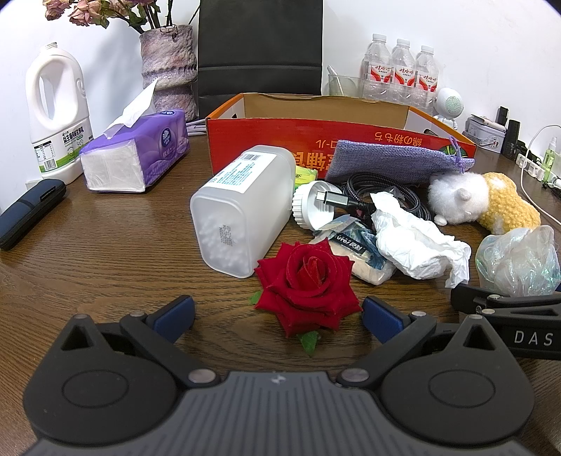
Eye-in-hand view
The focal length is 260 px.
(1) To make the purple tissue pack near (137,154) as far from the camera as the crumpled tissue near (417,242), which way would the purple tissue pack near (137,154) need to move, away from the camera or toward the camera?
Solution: toward the camera
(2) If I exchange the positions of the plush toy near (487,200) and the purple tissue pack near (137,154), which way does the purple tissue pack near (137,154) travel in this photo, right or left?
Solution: right
